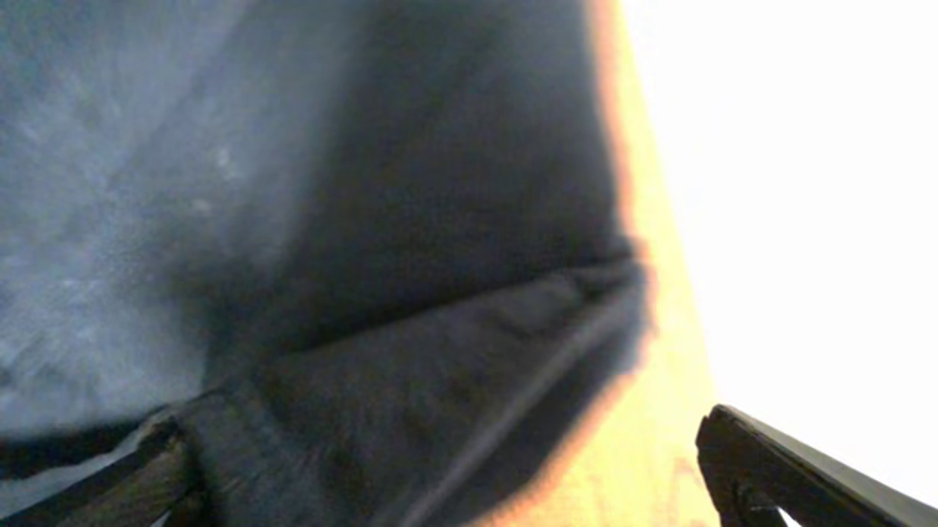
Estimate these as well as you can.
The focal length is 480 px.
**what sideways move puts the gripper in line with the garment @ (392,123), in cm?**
Probably 5.0 cm to the left.

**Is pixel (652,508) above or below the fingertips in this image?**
In the image, pixel (652,508) is below the fingertips.

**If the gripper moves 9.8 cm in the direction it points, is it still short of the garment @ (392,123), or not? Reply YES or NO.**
YES.

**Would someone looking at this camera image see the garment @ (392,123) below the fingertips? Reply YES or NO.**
NO.

